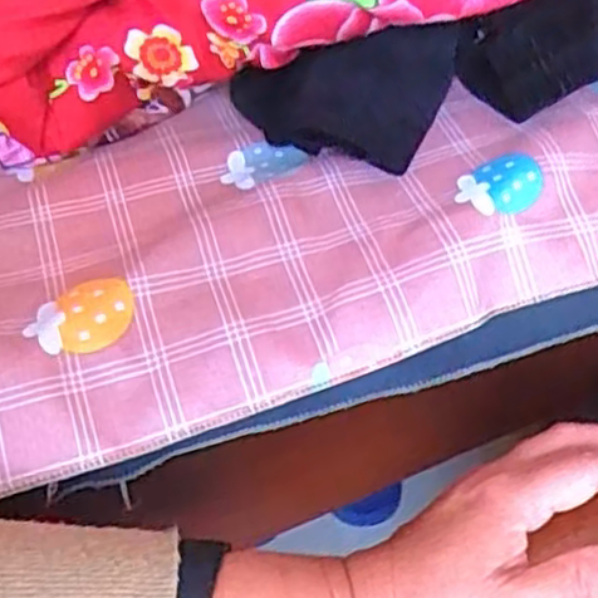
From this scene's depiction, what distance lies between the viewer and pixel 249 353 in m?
0.419

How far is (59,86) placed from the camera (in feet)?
1.503

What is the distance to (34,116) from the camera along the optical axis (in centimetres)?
46.9

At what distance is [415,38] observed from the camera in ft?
1.611

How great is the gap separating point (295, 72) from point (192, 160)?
0.076 m

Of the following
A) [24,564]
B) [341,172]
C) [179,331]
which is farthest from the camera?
[341,172]

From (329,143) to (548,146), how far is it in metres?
0.119

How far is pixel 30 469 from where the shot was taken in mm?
391

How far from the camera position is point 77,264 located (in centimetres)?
44.7

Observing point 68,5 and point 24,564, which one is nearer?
point 24,564

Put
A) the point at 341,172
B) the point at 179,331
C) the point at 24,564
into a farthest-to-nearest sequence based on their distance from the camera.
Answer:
the point at 341,172 > the point at 179,331 > the point at 24,564

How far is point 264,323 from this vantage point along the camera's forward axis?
42.4cm

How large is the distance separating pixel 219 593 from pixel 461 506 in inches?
3.83

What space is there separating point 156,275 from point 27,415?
8.6 cm

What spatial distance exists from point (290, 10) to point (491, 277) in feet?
0.554

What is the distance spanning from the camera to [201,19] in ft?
1.434

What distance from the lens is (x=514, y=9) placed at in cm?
49.6

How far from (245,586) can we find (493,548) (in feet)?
0.307

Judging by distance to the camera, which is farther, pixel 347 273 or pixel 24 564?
pixel 347 273

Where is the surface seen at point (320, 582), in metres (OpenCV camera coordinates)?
(0.009, 0.107, 0.350)

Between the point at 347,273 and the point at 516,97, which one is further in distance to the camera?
the point at 516,97

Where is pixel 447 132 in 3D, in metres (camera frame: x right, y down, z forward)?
(0.084, -0.094, 0.489)

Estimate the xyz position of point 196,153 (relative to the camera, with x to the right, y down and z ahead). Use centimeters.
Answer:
(-5.7, -8.2, 49.1)
